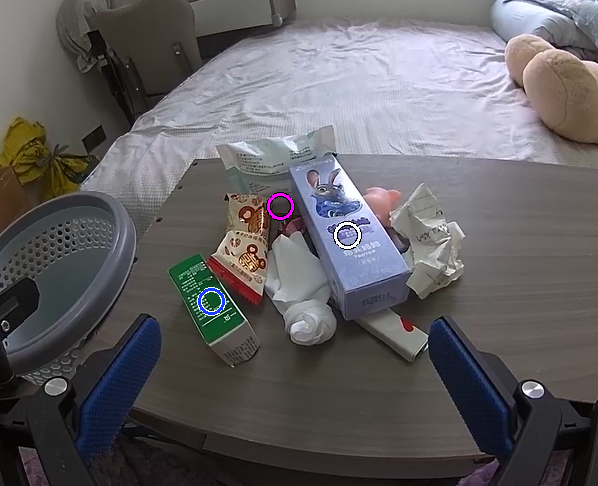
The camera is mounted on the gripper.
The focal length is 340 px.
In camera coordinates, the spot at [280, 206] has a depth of 324 mm.
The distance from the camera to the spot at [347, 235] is 220 mm.
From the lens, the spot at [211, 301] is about 216 mm away.
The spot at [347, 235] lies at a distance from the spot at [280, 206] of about 120 mm.
